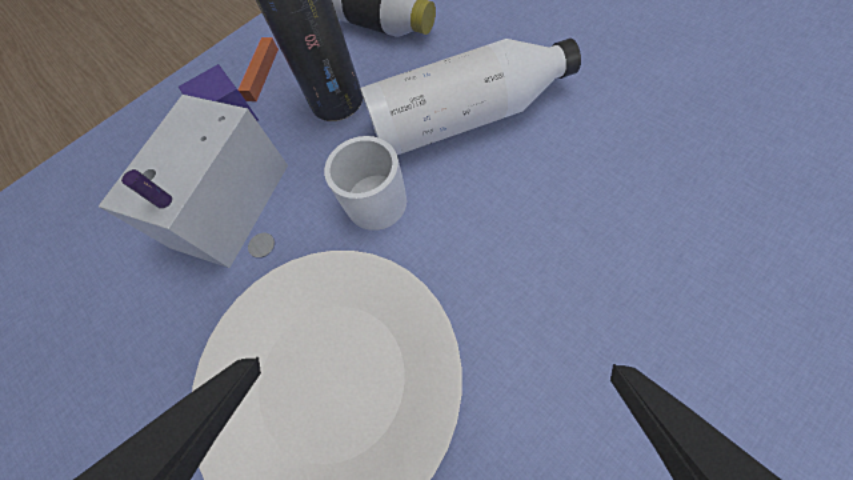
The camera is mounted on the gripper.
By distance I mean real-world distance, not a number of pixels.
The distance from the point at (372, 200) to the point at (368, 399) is 13.9cm.
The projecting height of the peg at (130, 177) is 3.0cm.
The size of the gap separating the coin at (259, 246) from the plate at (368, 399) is 3.2cm.
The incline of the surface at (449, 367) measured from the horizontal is 21°.
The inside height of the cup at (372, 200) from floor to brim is 4.6cm.
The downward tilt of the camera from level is 64°.
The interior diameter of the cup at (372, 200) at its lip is 4.7cm.
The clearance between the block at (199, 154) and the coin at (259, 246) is 0.6cm.
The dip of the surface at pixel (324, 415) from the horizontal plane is 0°.
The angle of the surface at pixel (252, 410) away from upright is 67°.
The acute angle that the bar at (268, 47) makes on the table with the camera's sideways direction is 82°.
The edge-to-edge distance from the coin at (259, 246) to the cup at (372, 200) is 6.6cm.
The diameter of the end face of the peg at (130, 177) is 1.2cm.
